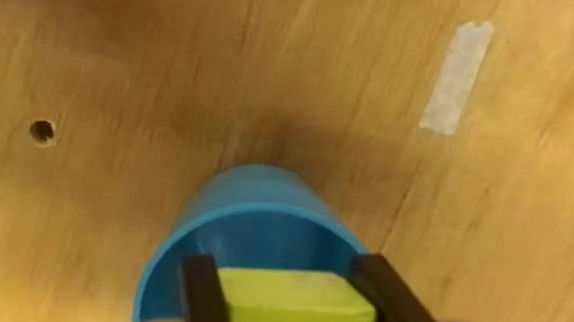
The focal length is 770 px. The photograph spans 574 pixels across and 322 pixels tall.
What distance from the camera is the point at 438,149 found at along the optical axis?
0.310 metres

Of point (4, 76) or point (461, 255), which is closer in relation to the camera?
point (4, 76)

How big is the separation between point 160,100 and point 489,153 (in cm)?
12.8

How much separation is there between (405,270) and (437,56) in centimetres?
8.5

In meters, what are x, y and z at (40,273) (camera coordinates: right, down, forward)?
(-0.105, 0.048, 0.314)

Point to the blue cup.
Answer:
[259, 189]

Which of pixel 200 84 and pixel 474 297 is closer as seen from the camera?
pixel 200 84

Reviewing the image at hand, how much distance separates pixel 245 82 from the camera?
0.300 metres

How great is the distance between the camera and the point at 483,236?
0.319 meters

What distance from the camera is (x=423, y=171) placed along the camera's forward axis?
0.312 meters

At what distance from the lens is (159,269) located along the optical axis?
0.664 feet

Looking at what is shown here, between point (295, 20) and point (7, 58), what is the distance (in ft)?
0.365

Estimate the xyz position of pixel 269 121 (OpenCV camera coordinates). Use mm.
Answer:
(-7, -15, 304)

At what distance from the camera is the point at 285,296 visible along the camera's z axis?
0.512ft

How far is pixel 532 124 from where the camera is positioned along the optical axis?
310 millimetres

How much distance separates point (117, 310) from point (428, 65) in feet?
0.520

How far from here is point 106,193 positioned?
1.010 ft
